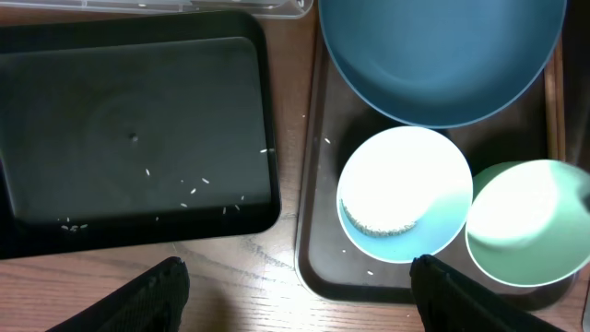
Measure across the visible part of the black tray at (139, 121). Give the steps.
Actual span ≈ 20.3 cm
Edge pixels: (125, 19), (141, 243)
Apparent span = sqrt((141 - 125)^2 + (243 - 19)^2) = 225 px
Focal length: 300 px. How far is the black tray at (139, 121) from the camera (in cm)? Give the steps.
Depth = focal length * actual span / apparent span = 300 * 20.3 / 225 = 27.1 cm
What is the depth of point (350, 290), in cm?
31.5
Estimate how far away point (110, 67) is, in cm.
27.4
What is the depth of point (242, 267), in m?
0.310
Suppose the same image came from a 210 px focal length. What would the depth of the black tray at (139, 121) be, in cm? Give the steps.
Depth = focal length * actual span / apparent span = 210 * 20.3 / 225 = 18.9 cm
